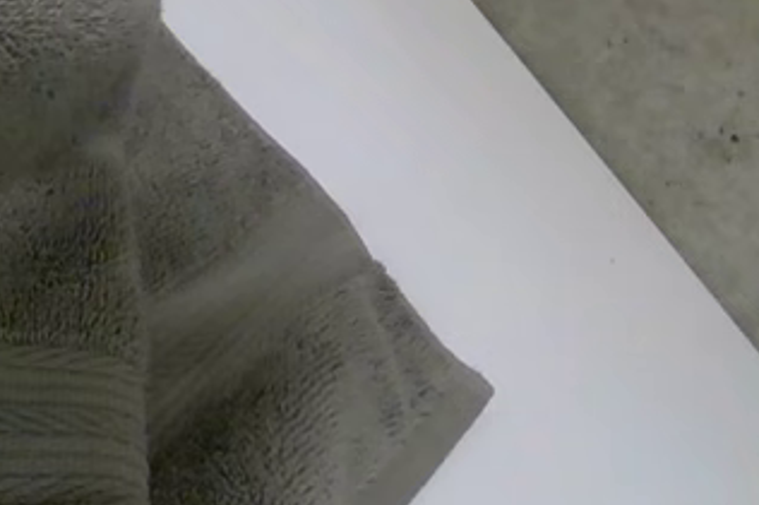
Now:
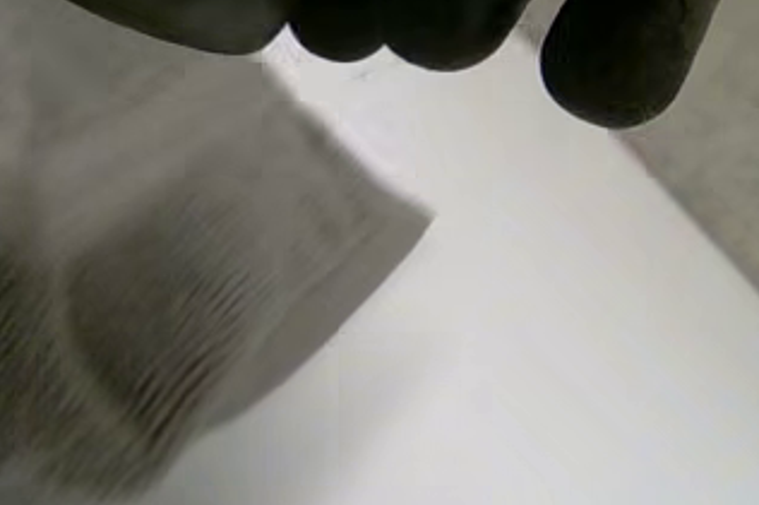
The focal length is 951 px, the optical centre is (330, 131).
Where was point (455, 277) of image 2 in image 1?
[517, 443]
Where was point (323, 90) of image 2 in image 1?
[390, 227]
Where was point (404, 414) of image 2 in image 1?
out of view
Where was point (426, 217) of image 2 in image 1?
[491, 380]
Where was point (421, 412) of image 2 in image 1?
out of view
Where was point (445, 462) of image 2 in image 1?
out of view
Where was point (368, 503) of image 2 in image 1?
out of view
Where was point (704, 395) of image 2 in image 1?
out of view
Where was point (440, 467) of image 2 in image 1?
out of view
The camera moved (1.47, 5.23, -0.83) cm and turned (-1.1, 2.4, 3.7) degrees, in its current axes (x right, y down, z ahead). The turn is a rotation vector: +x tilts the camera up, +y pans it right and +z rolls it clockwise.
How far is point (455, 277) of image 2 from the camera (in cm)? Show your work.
Match in image 1: (517, 443)
Lens distortion: small
Without the rotation = (517, 443) rotated by (1.1, -2.4, -3.7) degrees = (494, 409)
Disparity in y = 409 - 277 = 132 px
Pixels from centre = 409 - 131 = 278 px
Depth = (focal length × move down - pixels from centre × move ahead) / disparity = (951 × 5.23 - 278 × (-0.83)) / 132 = (4973.73 - (-230.74)) / 132 = 5204.47 / 132 = 39.4 cm
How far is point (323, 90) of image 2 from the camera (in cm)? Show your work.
Match in image 1: (390, 227)
Lens distortion: small
Without the rotation = (390, 227) rotated by (1.1, -2.4, -3.7) degrees = (356, 206)
Disparity in y = 206 - 90 = 116 px
Pixels from centre = 206 - 131 = 75 px
Depth = (focal length × move down - pixels from centre × move ahead) / disparity = (951 × 5.23 - 75 × (-0.83)) / 116 = (4973.73 - (-62.25)) / 116 = 5035.98 / 116 = 43.4 cm
